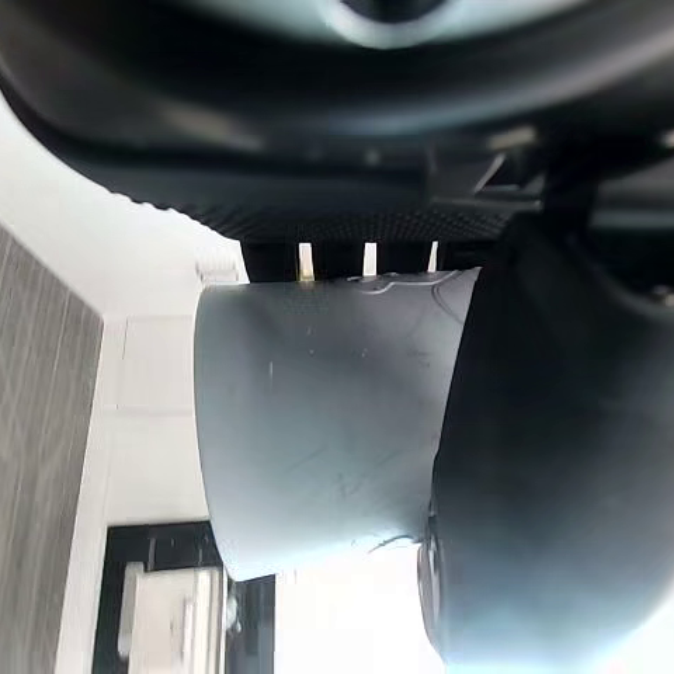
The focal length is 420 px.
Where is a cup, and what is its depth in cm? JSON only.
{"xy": [316, 423], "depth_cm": 7.9}
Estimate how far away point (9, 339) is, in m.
1.12
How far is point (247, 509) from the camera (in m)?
0.08
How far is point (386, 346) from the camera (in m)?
0.08
